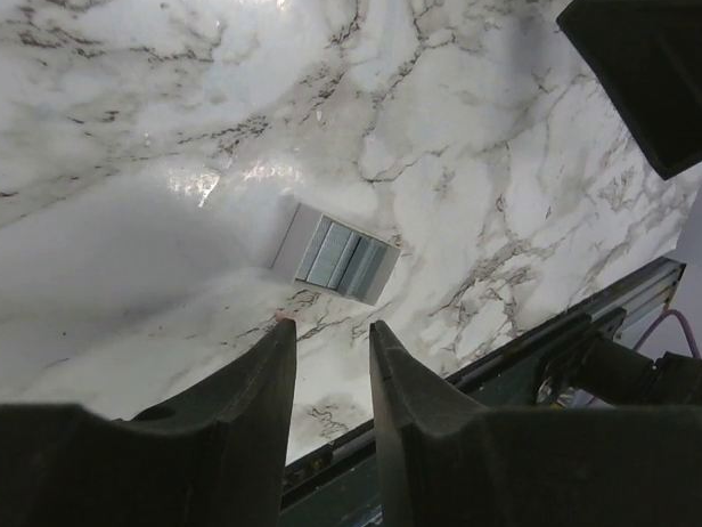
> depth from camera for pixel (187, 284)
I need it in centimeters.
15.6 cm.
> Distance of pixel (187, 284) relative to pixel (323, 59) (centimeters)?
9.2 cm.
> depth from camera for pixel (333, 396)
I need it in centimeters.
23.5 cm.
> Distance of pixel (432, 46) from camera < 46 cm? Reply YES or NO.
YES.
